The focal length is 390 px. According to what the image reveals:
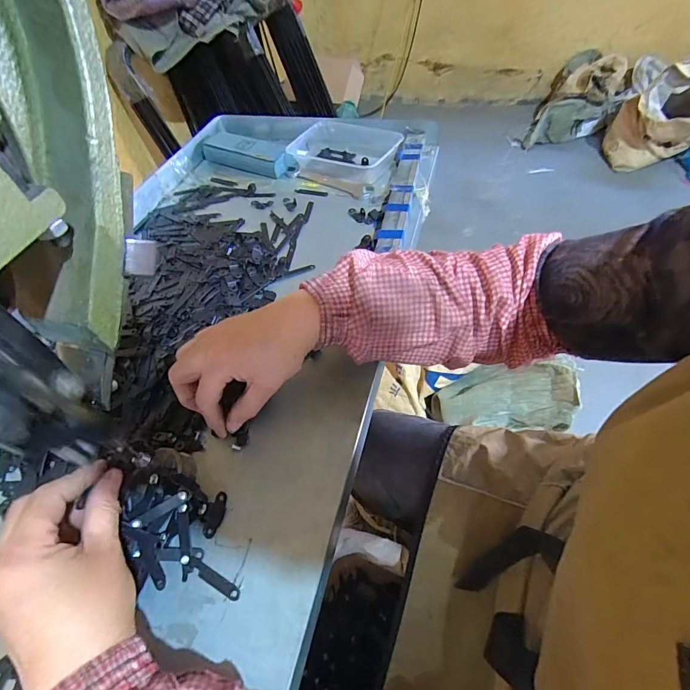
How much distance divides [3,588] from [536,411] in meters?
0.899

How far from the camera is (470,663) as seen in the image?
0.427m

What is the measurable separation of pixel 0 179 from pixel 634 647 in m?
0.353

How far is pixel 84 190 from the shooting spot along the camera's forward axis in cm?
18.8

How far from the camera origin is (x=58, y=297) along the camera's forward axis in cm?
21.0

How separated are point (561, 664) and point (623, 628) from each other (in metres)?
0.055

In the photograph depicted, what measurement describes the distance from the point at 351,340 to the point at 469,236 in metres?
1.698

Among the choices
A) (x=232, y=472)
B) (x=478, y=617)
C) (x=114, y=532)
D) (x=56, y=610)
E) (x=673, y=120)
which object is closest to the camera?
(x=56, y=610)

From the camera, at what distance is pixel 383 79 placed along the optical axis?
2.449 meters

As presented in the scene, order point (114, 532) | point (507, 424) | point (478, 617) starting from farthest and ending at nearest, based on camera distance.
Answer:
1. point (507, 424)
2. point (478, 617)
3. point (114, 532)

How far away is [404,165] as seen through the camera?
576 mm

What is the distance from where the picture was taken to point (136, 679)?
0.210 metres

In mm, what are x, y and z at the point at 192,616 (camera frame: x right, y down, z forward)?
(-107, 190, 276)

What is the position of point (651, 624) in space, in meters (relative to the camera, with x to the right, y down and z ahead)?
(0.151, 0.138, 0.195)

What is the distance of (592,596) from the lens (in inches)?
8.89

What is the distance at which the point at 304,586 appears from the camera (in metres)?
0.280

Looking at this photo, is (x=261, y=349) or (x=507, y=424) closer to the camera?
(x=261, y=349)

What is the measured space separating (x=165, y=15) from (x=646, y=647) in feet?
5.314

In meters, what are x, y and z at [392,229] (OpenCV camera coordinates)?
(0.058, -0.142, 0.484)

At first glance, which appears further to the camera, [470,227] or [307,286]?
[470,227]

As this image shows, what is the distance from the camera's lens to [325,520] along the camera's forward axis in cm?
30.7

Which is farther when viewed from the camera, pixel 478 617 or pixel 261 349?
pixel 478 617

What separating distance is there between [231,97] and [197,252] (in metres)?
1.148
